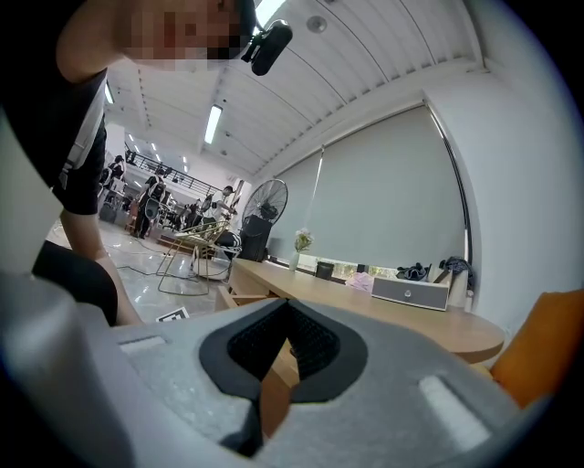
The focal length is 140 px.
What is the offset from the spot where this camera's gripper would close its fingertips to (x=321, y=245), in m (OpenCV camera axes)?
(0.325, 0.064, 1.325)

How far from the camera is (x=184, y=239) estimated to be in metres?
1.010

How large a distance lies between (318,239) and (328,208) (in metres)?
0.359

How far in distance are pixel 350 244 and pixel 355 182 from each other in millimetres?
666

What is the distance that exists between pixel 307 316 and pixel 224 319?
0.166 feet

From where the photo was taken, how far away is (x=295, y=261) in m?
0.765

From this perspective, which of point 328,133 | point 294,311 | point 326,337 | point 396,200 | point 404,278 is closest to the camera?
point 326,337

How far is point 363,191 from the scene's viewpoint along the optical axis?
1.227 m

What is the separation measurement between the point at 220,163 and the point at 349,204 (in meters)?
2.983

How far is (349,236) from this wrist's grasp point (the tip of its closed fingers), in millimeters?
1253

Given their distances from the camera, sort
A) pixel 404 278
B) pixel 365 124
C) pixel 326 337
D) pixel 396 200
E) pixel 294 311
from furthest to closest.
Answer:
pixel 365 124, pixel 396 200, pixel 404 278, pixel 294 311, pixel 326 337

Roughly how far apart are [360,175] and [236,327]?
1.584m

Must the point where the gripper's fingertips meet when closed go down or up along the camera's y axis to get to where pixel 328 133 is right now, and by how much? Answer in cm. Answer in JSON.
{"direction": "up", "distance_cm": 152.5}

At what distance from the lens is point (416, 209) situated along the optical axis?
33.45 inches

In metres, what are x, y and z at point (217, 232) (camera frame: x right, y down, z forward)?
(-0.688, -0.017, 1.189)

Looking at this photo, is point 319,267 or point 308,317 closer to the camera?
point 308,317

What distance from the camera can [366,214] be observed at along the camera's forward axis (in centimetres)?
115.7

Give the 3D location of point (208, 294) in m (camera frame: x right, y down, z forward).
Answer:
(-0.714, 0.519, 1.021)

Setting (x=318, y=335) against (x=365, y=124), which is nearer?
(x=318, y=335)

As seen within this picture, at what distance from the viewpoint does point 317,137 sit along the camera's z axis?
1.841 metres

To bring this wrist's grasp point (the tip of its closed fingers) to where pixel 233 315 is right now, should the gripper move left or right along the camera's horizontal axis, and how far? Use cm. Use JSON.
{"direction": "left", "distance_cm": 2.9}

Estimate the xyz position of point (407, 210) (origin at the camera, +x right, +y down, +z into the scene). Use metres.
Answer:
(0.927, -0.190, 0.901)

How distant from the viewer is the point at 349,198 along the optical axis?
52.16 inches

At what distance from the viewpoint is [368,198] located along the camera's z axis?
3.853 feet

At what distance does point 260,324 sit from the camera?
7.4cm

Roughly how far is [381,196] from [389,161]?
0.390m
